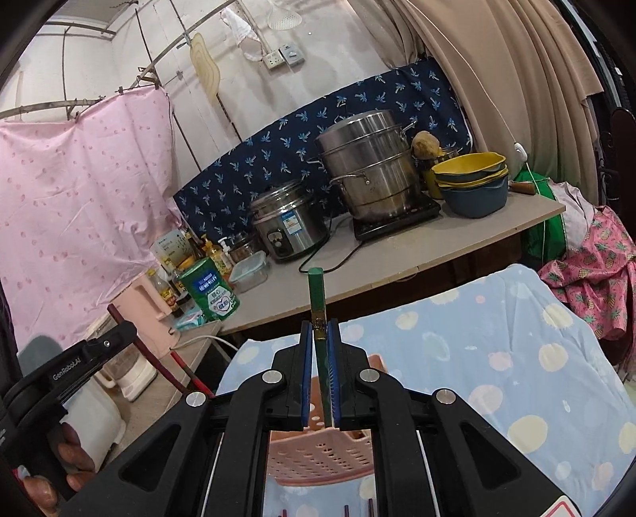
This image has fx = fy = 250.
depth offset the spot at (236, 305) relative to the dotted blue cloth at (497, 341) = 47.4 cm
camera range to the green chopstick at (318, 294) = 11.0 cm
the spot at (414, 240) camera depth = 64.0 cm
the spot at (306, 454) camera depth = 18.1 cm
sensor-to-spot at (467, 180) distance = 51.8 cm
